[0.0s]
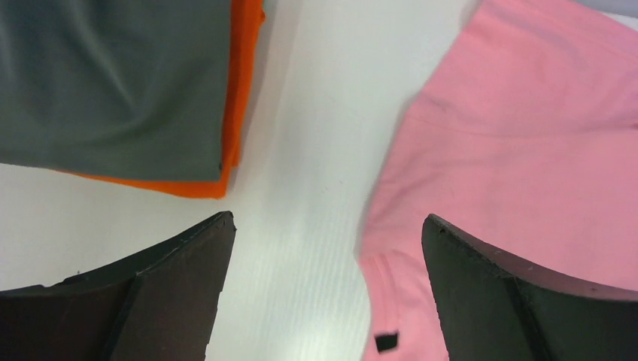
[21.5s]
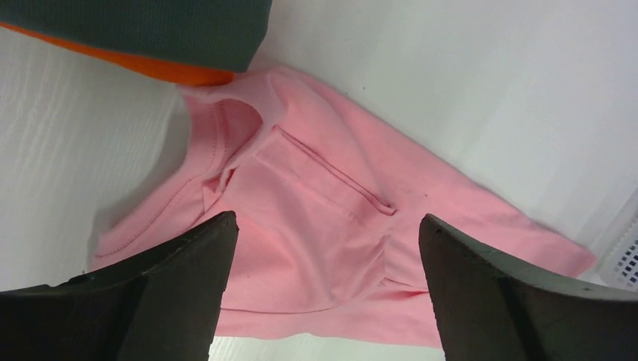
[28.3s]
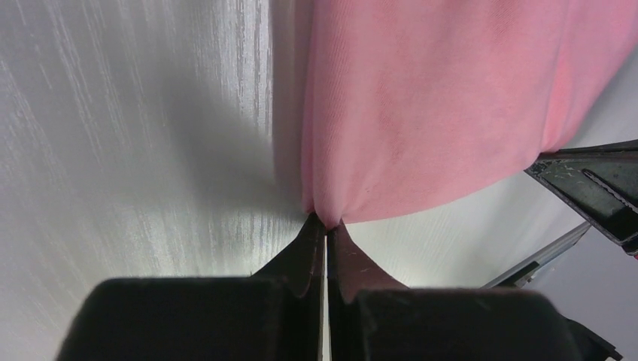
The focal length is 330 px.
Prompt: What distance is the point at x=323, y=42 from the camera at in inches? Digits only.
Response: 3.7

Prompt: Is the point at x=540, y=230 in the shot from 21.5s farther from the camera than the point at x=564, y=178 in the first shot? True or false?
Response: True

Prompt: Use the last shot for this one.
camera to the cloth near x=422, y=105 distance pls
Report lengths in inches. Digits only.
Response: 5.2

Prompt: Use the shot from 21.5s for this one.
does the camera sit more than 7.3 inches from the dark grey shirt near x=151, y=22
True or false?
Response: False

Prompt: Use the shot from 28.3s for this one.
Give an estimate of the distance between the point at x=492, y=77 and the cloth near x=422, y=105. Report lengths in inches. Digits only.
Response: 1.7

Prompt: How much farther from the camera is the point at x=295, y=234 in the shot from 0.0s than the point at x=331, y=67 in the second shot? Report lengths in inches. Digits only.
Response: 3.0

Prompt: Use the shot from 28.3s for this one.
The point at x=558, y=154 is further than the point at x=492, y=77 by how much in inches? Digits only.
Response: 3.4

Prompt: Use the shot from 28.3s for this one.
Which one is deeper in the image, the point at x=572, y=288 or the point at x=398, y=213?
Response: point at x=572, y=288

